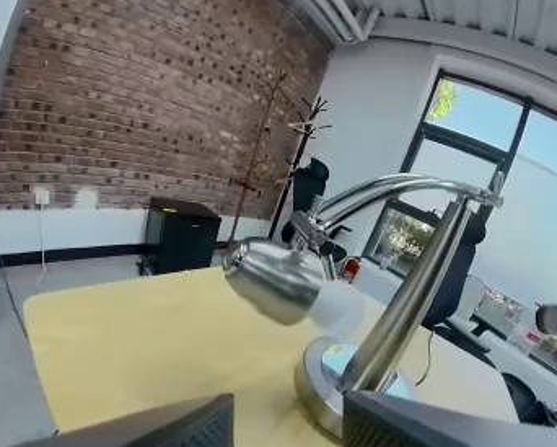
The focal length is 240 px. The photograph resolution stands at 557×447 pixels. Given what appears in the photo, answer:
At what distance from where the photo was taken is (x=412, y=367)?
12.54 inches

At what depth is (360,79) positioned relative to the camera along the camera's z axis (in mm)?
2508

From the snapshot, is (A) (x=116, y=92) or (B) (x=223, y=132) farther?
(B) (x=223, y=132)

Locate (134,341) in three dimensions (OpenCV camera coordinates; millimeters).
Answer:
(-152, 116, 214)

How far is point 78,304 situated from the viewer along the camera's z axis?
0.232 meters

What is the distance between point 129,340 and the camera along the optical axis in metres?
0.214

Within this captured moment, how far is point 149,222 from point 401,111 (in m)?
2.479

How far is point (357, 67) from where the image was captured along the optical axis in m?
2.531

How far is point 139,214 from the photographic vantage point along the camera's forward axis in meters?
1.803

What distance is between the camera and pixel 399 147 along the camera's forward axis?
226.2 cm

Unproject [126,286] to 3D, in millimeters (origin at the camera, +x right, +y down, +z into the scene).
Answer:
(-212, 79, 303)

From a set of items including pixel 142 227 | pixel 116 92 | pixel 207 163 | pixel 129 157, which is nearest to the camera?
pixel 116 92

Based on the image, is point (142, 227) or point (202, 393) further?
point (142, 227)

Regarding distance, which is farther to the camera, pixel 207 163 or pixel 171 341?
pixel 207 163

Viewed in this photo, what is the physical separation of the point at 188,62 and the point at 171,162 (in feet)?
2.464

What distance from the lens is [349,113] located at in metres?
2.573

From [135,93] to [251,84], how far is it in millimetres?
1018

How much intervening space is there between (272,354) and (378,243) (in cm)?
262.0

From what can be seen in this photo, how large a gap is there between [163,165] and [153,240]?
59.5cm

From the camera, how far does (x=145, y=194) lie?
181.1 cm

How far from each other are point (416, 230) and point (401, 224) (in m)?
0.172

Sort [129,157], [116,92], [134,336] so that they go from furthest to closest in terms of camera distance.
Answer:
[129,157]
[116,92]
[134,336]

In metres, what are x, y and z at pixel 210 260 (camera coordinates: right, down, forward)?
(-0.522, 0.272, 1.844)
